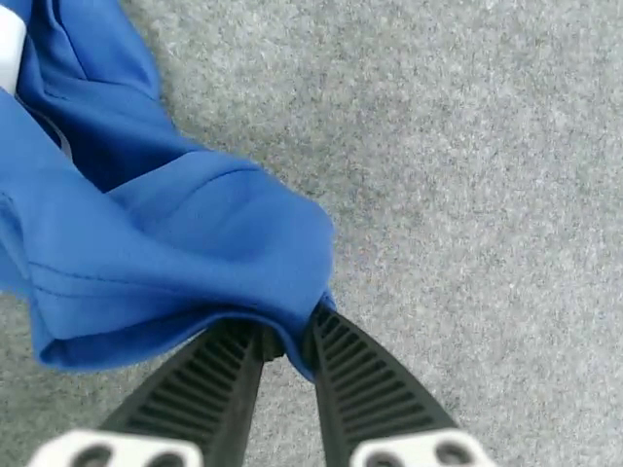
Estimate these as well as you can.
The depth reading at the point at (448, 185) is 28.3 cm.
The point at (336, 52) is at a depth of 24.4 cm.
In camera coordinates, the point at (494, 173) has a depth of 29.8 cm.
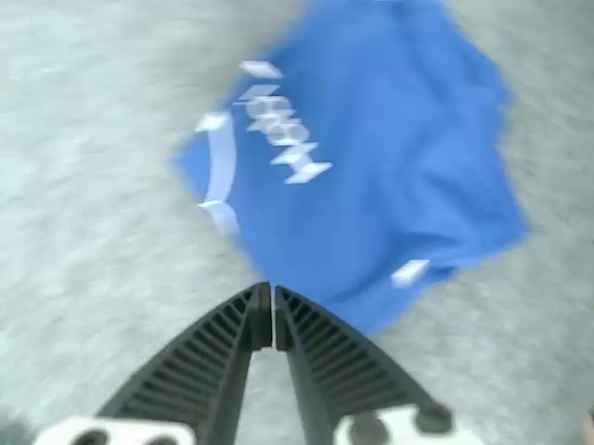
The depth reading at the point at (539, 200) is 25.1 cm.
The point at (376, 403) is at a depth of 8.2 cm.
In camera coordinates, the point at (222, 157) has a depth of 26.5 cm.
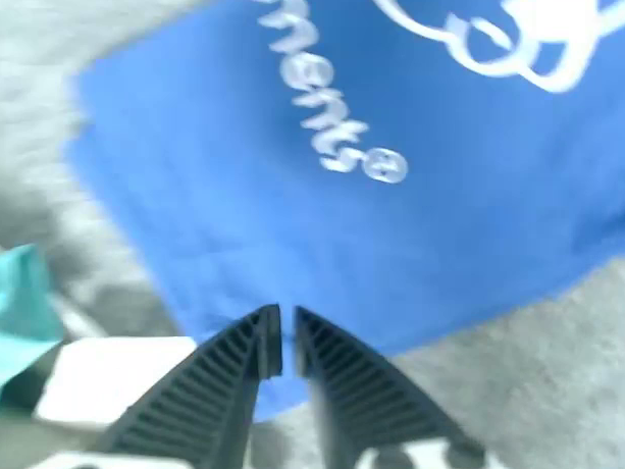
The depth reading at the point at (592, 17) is 17.1 cm.
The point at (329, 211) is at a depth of 19.1 cm.
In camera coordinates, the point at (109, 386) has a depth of 18.5 cm.
